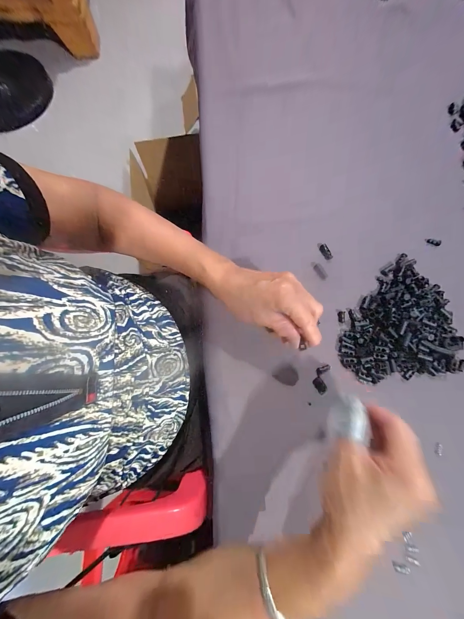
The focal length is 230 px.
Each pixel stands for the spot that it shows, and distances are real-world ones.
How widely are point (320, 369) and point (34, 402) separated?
297mm

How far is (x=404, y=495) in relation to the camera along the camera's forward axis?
167mm

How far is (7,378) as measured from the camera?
0.159 meters

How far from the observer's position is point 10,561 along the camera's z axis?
157mm

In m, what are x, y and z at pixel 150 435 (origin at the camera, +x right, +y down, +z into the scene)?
(-0.105, 0.162, 0.291)

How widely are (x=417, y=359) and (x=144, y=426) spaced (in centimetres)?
35.9

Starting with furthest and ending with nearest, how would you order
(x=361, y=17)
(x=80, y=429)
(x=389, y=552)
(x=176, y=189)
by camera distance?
(x=176, y=189)
(x=361, y=17)
(x=389, y=552)
(x=80, y=429)

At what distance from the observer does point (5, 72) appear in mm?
1027

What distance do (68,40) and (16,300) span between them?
1.639 metres

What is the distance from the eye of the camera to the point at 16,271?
17.6 cm

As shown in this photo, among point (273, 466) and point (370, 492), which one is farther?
point (273, 466)

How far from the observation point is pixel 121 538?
0.926 feet

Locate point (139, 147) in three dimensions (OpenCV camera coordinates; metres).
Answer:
(-0.280, -0.491, 0.684)

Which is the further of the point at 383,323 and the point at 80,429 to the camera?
the point at 383,323

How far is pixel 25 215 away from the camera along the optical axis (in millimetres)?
205

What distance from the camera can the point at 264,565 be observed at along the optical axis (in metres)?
0.197

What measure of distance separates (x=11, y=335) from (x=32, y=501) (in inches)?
4.97

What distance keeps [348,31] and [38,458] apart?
0.926 m

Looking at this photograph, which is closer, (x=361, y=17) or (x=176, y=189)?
(x=361, y=17)

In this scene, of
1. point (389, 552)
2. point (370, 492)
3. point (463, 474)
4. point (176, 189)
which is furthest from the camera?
point (176, 189)

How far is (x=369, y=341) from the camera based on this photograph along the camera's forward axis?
0.984 feet

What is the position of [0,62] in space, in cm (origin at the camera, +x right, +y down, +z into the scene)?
(-101.6, -108.4, 99.3)

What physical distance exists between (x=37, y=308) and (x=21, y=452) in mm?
106
